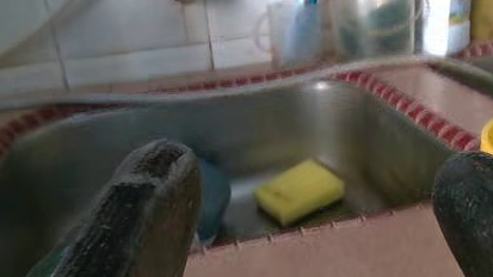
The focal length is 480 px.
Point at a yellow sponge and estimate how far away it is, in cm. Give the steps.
Position in the image: (307, 188)
Edge pixels: (264, 209), (333, 175)
Size in pixels = sqrt((333 - 264)^2 + (209 - 175)^2) = 77 px
Real size: about 9.5 cm
Distance = focal length * real size / size in pixels = 480 * 9.5 / 77 = 59.2 cm
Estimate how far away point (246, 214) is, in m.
0.586
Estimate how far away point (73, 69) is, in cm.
59.9
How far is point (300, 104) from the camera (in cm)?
59.1
